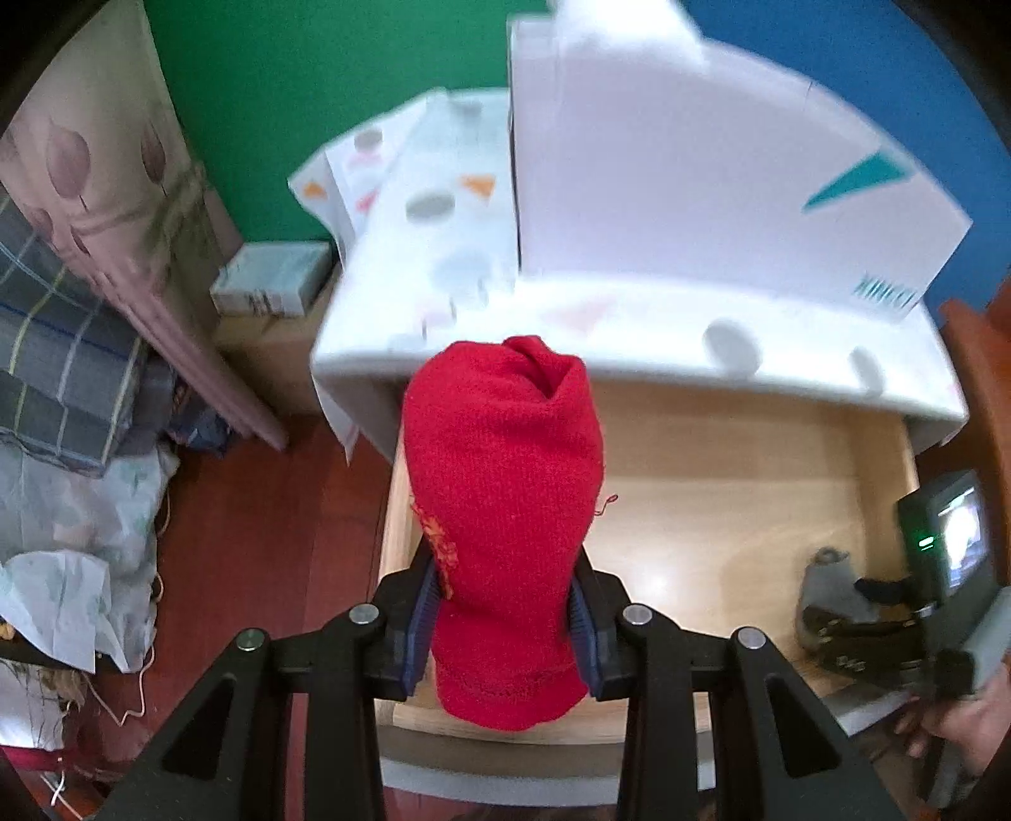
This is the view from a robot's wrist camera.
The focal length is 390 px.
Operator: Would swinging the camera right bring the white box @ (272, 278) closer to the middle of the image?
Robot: no
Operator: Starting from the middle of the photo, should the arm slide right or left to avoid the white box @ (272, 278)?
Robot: right
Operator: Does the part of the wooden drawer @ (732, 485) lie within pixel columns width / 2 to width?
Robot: yes
